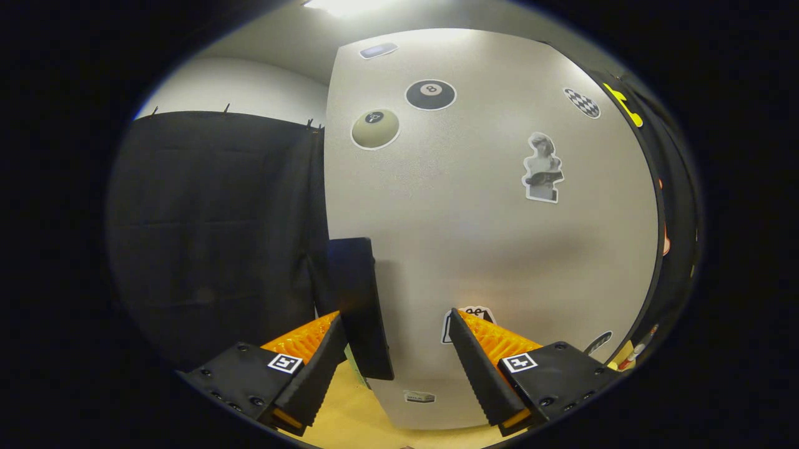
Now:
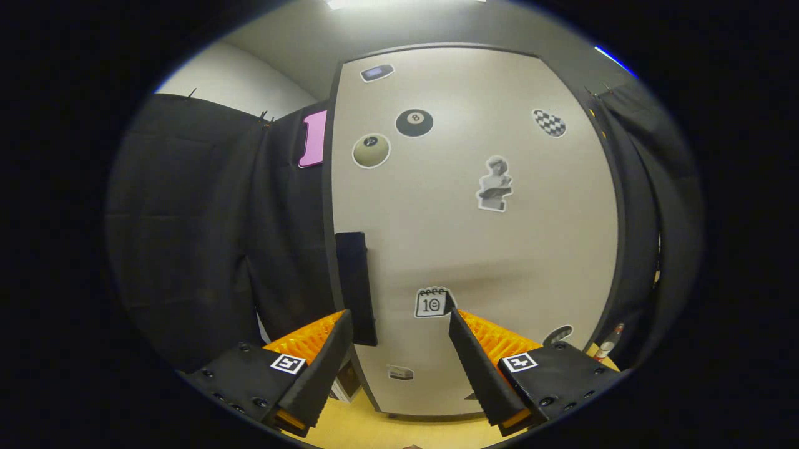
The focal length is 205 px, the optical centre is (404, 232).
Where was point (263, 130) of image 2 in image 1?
[313, 137]
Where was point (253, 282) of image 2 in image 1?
[311, 282]
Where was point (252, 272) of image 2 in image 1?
[311, 272]
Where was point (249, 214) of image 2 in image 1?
[307, 216]
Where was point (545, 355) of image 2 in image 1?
on the gripper
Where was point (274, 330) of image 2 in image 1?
hidden
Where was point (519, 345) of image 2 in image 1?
on the gripper
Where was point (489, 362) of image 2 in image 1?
on the gripper
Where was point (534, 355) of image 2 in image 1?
on the gripper
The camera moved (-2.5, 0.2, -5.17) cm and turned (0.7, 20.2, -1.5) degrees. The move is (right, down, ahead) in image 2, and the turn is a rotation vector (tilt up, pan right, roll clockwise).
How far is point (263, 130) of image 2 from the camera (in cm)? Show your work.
In image 1: (313, 137)
Lens distortion: too large to triangulate
Estimated depth ≈ 70.1 cm
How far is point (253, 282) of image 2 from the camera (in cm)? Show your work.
In image 1: (311, 282)
Lens distortion: too large to triangulate
Estimated depth ≈ 63.9 cm
